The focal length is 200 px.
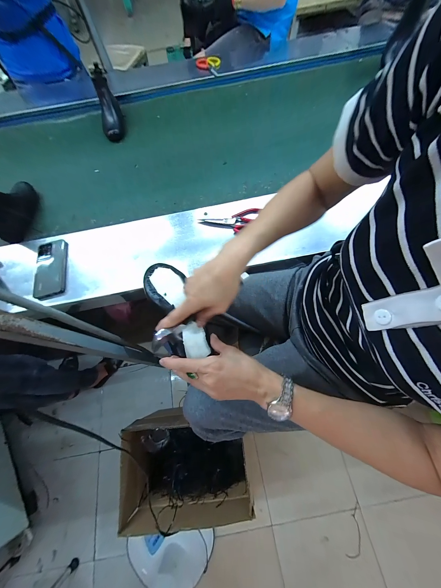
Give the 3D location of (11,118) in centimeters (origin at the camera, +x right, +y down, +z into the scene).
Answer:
(-93.2, -78.3, 89.3)

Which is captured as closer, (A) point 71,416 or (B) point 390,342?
(B) point 390,342

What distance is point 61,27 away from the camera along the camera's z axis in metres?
0.94

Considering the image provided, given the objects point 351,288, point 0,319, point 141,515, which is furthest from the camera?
point 141,515

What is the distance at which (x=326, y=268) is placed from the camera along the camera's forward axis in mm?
431

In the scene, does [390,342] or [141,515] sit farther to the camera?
[141,515]

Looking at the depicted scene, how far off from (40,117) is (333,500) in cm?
220.8

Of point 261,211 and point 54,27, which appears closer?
point 261,211

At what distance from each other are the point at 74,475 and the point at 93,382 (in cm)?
48.6

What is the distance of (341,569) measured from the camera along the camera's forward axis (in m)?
0.83

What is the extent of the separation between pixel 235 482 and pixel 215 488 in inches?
3.51

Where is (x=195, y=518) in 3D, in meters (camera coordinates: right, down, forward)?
(-0.084, 0.755, 0.672)

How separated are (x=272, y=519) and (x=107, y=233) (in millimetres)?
1379

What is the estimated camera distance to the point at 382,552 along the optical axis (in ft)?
2.77

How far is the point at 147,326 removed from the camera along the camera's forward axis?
3.449 feet

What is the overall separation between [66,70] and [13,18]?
0.20 m

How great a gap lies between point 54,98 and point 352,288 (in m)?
1.74

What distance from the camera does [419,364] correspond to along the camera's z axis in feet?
0.58

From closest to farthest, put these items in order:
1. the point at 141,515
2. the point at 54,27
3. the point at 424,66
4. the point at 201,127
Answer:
the point at 424,66, the point at 141,515, the point at 201,127, the point at 54,27

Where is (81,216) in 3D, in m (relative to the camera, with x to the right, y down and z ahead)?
(-0.459, -0.254, 0.660)

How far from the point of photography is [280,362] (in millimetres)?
444

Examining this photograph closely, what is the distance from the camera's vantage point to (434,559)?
2.711ft

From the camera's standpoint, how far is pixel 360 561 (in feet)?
2.74
